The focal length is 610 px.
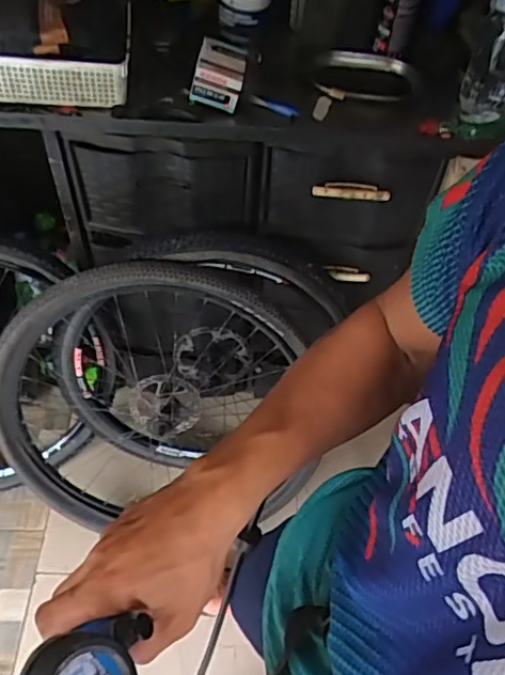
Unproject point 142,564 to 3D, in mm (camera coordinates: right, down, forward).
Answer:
(-70, 145, 390)

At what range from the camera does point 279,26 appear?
1189 millimetres

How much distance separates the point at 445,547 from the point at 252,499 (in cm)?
15.6

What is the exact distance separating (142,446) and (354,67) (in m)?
0.945

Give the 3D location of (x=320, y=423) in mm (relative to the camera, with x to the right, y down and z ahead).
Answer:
(51, 64, 453)

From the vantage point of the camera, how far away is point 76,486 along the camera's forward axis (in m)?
1.415

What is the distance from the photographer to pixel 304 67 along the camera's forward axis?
111.9cm

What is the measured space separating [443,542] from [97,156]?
94.9 cm

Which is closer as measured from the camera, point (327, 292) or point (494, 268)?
point (494, 268)

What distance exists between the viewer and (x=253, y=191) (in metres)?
1.128

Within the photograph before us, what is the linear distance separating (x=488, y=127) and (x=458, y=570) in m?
0.863

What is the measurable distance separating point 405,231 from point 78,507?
0.930 m

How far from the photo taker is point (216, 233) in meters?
1.142

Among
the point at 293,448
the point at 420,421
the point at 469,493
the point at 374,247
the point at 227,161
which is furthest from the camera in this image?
the point at 374,247

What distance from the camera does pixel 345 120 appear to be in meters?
1.031

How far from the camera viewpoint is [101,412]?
133.4 centimetres

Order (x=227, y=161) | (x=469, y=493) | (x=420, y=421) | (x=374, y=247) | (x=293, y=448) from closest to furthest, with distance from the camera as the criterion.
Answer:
(x=469, y=493)
(x=420, y=421)
(x=293, y=448)
(x=227, y=161)
(x=374, y=247)

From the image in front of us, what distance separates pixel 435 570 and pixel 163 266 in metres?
0.889

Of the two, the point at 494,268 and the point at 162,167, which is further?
the point at 162,167

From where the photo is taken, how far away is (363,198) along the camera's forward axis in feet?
3.562

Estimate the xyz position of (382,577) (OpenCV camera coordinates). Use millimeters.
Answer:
(79, 146, 367)

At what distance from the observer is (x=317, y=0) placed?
3.548ft

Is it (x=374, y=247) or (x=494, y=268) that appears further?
(x=374, y=247)
